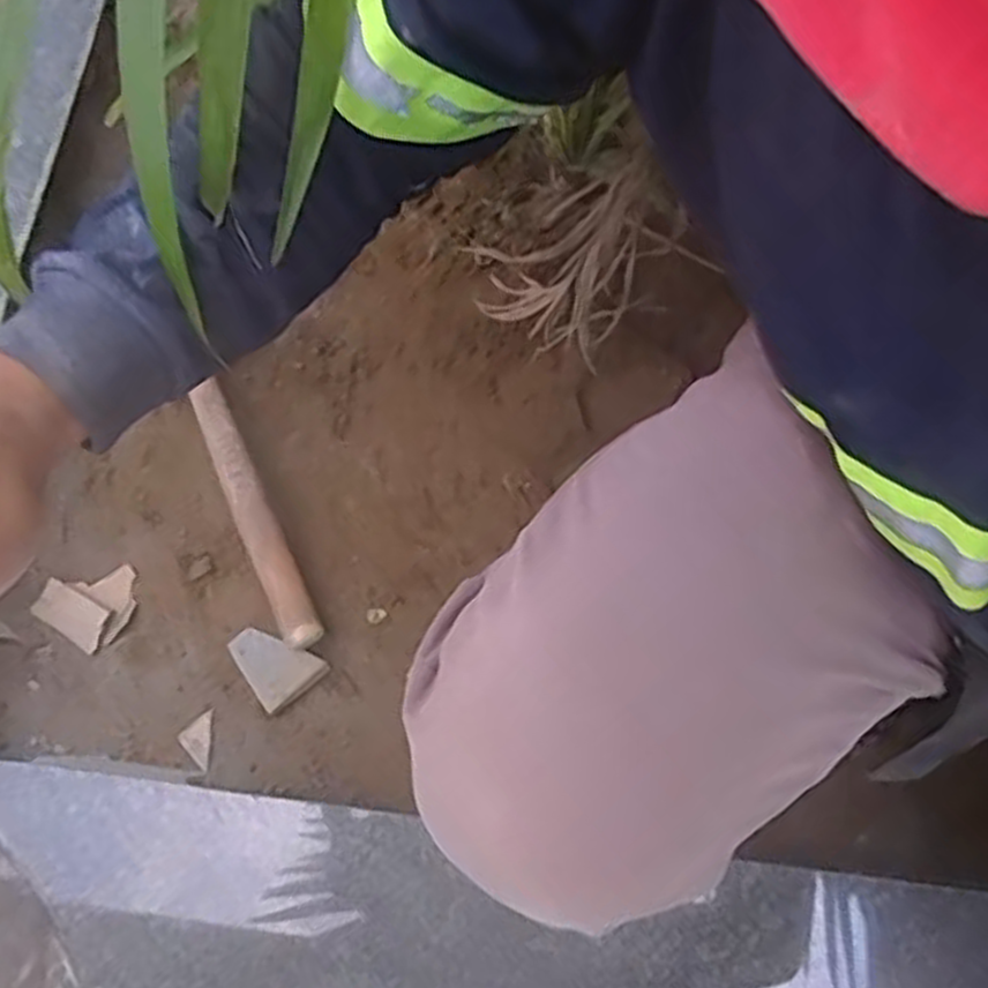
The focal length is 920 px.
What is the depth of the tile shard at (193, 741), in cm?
74.1
